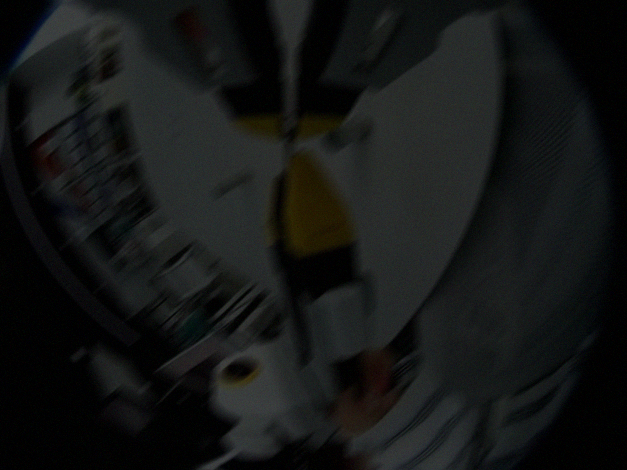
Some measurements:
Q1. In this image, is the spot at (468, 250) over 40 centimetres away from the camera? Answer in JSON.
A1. {"value": false}

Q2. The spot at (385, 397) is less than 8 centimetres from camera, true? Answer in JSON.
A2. {"value": false}

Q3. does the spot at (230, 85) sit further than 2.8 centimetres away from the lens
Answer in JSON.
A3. {"value": true}

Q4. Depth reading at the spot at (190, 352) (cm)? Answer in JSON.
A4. {"value_cm": 49.1}

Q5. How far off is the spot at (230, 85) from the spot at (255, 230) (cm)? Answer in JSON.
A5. {"value_cm": 36.9}

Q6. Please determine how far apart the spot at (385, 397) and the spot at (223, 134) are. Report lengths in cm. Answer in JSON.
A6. {"value_cm": 39.7}

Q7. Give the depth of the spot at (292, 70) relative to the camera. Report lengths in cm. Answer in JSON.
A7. {"value_cm": 18.6}

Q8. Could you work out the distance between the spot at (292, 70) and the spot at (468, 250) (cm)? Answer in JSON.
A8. {"value_cm": 30.2}

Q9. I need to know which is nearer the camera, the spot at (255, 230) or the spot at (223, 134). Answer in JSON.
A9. {"value": "spot at (223, 134)"}

